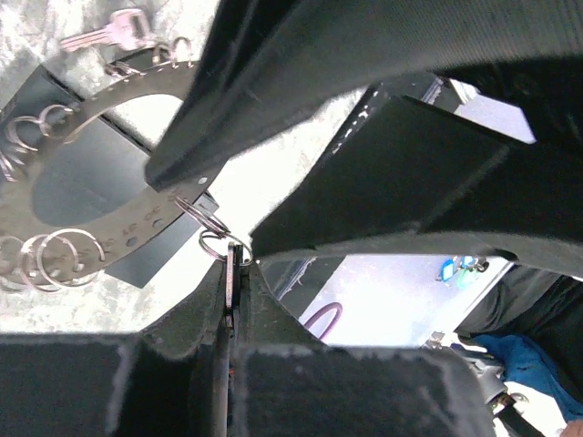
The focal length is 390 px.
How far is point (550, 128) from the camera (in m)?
0.084
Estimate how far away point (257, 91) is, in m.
0.077
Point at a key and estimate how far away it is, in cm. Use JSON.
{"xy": [127, 32], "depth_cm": 25.0}
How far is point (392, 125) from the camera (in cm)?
12.4
